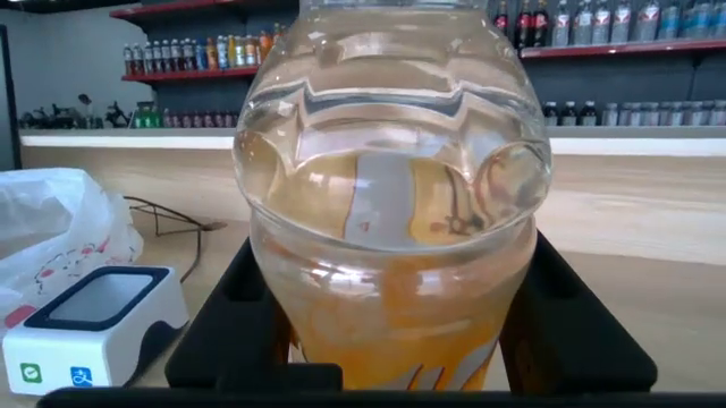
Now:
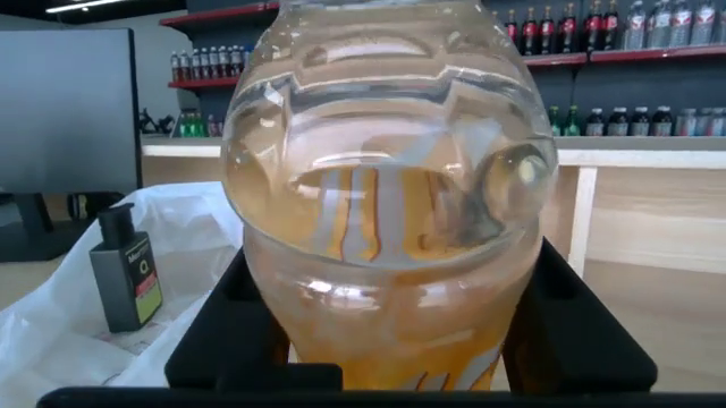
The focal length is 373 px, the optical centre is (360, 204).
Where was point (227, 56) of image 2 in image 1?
[179, 49]
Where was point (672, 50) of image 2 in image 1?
[593, 47]
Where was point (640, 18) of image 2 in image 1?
[565, 17]
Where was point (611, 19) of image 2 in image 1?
[540, 17]
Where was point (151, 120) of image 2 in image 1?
[122, 114]
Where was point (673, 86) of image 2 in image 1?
[600, 82]
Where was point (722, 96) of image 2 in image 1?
[644, 93]
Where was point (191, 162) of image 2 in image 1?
[87, 152]
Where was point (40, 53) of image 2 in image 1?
out of view
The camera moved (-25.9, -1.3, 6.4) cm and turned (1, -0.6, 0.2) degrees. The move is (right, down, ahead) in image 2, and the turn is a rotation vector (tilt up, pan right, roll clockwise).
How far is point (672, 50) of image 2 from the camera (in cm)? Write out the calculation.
Match in image 1: (593, 47)
Lens distortion: small
Corrected for the turn = (593, 47) rotated by (-1, 0.6, -0.2) degrees = (596, 53)
Shift in x = 596 - 672 = -76 px
Pixels from centre = 596 - 360 = 236 px
Depth = (focal length · move right - pixels from centre · move ahead) / shift = (373 · (-25.9) - 236 · 6.4) / (-76) = (-9660.7 - 1510.4) / (-76) = -11171.1 / (-76) = 147.0 cm
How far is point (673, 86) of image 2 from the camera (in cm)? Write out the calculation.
Match in image 1: (600, 82)
Lens distortion: small
Corrected for the turn = (600, 82) rotated by (-1, 0.6, -0.2) degrees = (604, 88)
Shift in x = 604 - 673 = -69 px
Pixels from centre = 604 - 360 = 244 px
Depth = (focal length · move right - pixels from centre · move ahead) / shift = (373 · (-25.9) - 244 · 6.4) / (-69) = (-9660.7 - 1561.6) / (-69) = -11222.3 / (-69) = 162.6 cm
